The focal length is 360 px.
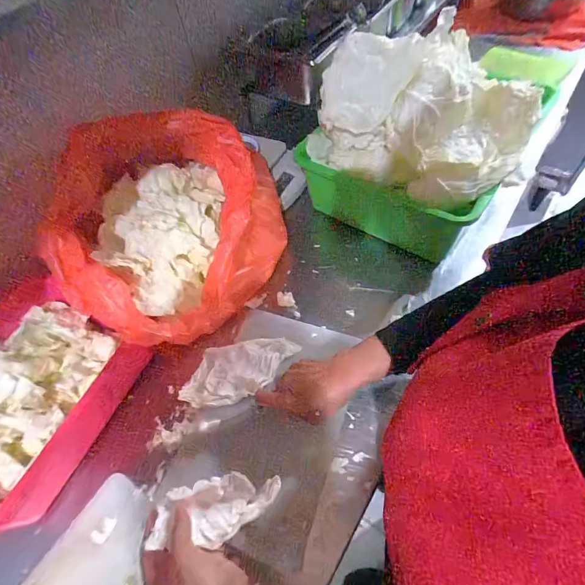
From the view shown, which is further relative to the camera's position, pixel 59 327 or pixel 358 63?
pixel 59 327

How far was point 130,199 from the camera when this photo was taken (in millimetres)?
585

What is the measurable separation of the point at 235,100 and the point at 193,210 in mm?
317

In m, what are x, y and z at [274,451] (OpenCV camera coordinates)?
(-0.023, 0.205, 0.463)

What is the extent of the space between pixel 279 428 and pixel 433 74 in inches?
19.42

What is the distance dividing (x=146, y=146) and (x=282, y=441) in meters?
0.481

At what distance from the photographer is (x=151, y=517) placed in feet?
1.175

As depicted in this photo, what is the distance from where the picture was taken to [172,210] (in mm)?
552

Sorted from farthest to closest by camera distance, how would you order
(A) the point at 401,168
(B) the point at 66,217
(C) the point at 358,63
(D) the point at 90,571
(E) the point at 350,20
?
(E) the point at 350,20 > (B) the point at 66,217 > (A) the point at 401,168 > (C) the point at 358,63 > (D) the point at 90,571

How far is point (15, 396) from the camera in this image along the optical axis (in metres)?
0.468

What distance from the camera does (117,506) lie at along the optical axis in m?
0.442

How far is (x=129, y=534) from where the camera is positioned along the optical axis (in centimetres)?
42.4

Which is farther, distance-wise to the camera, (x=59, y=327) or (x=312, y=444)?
(x=59, y=327)

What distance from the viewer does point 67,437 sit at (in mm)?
461

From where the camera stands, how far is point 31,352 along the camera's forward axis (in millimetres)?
508

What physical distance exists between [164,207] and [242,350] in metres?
0.254

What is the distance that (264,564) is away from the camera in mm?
398

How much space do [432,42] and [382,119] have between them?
0.338 ft

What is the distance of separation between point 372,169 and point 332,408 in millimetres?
358

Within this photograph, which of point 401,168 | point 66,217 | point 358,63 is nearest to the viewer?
point 358,63

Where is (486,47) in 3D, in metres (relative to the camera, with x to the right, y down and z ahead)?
(0.536, -0.679, 0.982)

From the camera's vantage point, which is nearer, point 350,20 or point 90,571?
point 90,571

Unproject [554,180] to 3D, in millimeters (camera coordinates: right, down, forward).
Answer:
(1099, -469, 1490)
